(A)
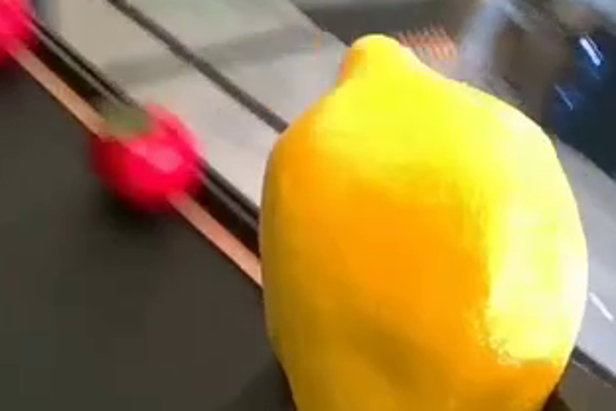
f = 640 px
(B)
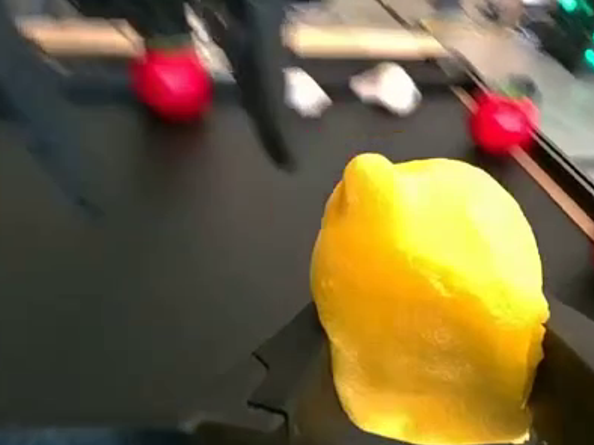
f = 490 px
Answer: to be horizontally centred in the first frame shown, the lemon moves left.
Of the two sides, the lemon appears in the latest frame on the right.
